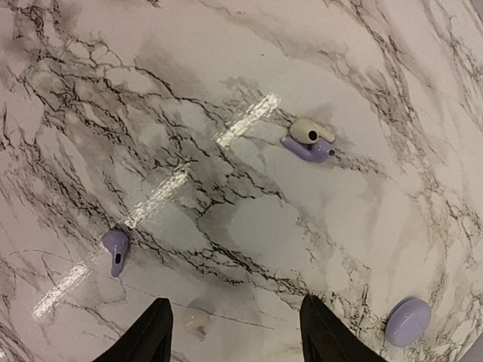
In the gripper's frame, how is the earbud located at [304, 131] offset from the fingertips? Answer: right: 0.039 meters, up: 0.049 meters and forward: 0.081 meters
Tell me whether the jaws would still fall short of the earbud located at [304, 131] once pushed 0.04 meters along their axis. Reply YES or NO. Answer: YES
